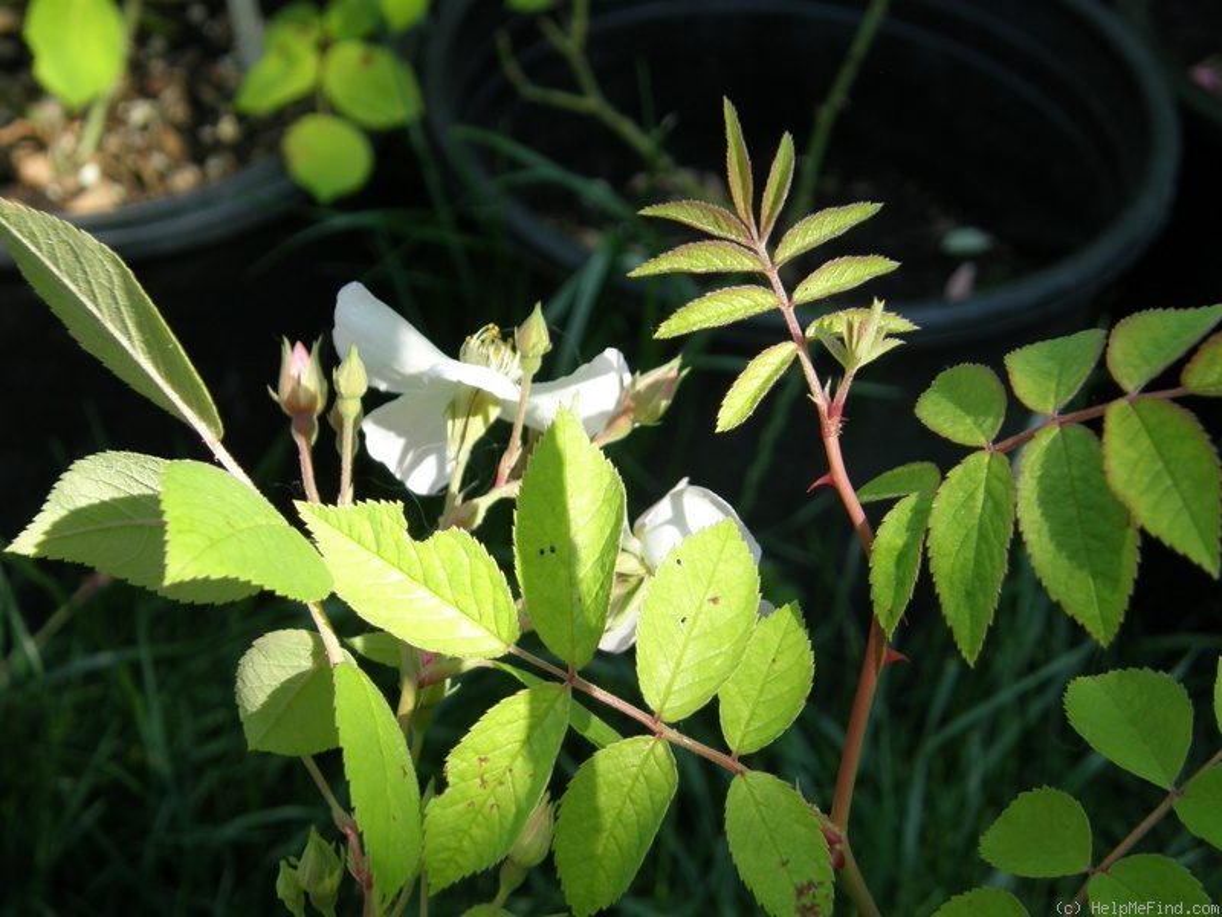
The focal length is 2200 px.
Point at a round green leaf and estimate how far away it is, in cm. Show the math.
Position in the image: (1134, 722)
Opposite edges: (1071, 682), (1187, 754)
Size in the image = √((1187 - 1071)² + (754 - 682)²) = 137 px
True size ≈ 2.0 cm
Depth = focal length · true size / size in the image = 2200 · 2.0 / 137 = 32.1 cm
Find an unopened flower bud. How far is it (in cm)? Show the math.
Position in the image: (301, 381)
Opposite edges: (297, 343), (304, 414)
Size in the image = √((304 - 297)² + (414 - 343)²) = 71 px
True size ≈ 1.1 cm
Depth = focal length · true size / size in the image = 2200 · 1.1 / 71 = 34.1 cm
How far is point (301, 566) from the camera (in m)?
0.279
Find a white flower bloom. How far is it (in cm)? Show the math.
Position in the image: (448, 381)
Opposite edges: (338, 350), (613, 408)
Size in the image = √((613 - 338)² + (408 - 350)²) = 281 px
True size ≈ 4.2 cm
Depth = focal length · true size / size in the image = 2200 · 4.2 / 281 = 32.9 cm
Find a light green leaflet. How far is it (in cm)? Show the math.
Position in the image: (568, 540)
Opposite edges: (562, 408), (575, 668)
Size in the image = √((575 - 562)² + (668 - 408)²) = 260 px
True size ≈ 3.4 cm
Depth = focal length · true size / size in the image = 2200 · 3.4 / 260 = 28.8 cm
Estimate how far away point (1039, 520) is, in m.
0.287
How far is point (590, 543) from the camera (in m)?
0.291
